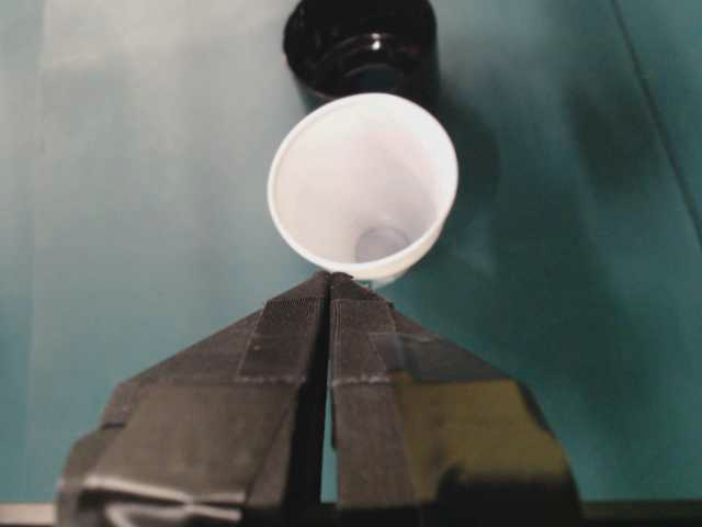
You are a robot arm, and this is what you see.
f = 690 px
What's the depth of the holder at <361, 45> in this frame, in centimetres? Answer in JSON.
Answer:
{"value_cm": 38}
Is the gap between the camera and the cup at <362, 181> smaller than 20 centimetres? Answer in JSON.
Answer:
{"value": false}
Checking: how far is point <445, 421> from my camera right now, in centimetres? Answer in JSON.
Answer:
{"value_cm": 6}
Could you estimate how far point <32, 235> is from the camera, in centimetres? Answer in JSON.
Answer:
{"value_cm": 38}
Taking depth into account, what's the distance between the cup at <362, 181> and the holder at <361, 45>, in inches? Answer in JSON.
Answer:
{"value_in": 4}
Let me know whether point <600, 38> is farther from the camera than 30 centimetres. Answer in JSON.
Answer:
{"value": true}
